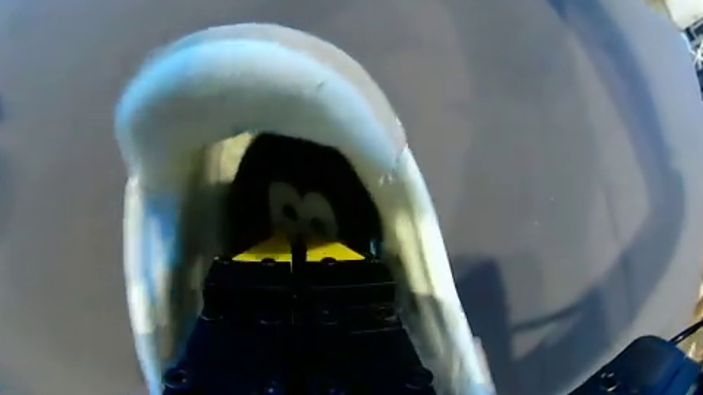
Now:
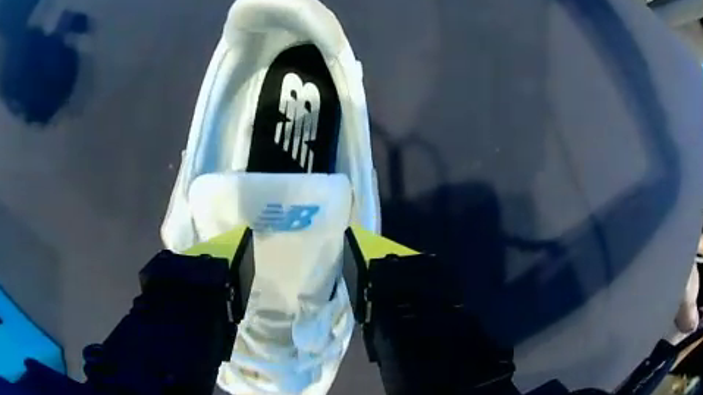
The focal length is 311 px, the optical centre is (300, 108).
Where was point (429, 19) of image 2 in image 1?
[451, 52]
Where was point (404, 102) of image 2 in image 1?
[445, 172]
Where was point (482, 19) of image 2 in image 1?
[506, 41]
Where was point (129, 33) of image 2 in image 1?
[45, 119]
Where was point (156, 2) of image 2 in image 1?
[74, 72]
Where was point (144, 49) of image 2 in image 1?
[65, 143]
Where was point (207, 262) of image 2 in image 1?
on the gripper
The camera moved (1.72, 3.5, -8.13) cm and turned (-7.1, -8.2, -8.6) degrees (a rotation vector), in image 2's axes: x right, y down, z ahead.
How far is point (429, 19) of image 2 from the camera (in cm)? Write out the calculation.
Match in image 1: (451, 52)
Lens distortion: too large to triangulate
Depth ≈ 24.0 cm
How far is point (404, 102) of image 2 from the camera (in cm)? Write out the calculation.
Match in image 1: (445, 172)
Lens distortion: too large to triangulate
Depth ≈ 22.9 cm
